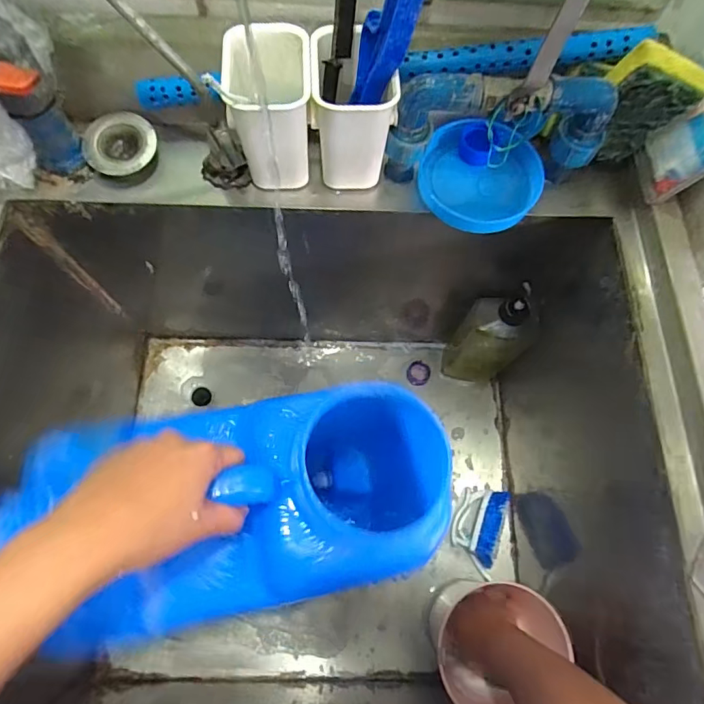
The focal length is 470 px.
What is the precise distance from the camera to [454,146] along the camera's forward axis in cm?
49.6

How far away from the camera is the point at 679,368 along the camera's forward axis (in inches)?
16.64

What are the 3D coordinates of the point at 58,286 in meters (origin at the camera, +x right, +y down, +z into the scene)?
(-0.351, -0.078, 0.567)

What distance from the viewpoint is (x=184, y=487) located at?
0.28m

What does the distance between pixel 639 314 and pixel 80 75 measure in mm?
592

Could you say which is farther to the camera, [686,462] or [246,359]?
[246,359]

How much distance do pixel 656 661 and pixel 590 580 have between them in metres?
0.30

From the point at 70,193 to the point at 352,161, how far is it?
28.6 cm

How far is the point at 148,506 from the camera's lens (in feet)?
0.87

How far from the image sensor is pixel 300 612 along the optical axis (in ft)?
2.34

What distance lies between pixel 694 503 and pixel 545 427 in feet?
1.48

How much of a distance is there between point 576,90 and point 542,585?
681 mm

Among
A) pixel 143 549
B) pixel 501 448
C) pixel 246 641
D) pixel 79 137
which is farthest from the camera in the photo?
pixel 501 448

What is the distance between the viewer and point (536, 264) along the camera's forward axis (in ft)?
2.01

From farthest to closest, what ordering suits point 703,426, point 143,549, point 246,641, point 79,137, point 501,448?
1. point 501,448
2. point 246,641
3. point 79,137
4. point 703,426
5. point 143,549

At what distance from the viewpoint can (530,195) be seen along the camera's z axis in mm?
475

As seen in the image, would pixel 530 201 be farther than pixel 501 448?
No

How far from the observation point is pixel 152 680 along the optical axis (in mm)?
678

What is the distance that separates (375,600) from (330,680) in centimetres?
12.4

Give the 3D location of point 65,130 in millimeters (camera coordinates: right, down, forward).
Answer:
(-271, -209, 448)

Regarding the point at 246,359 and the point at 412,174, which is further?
the point at 246,359

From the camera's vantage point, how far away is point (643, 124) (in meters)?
0.44

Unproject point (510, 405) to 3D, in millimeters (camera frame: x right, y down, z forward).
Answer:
(273, 91, 815)
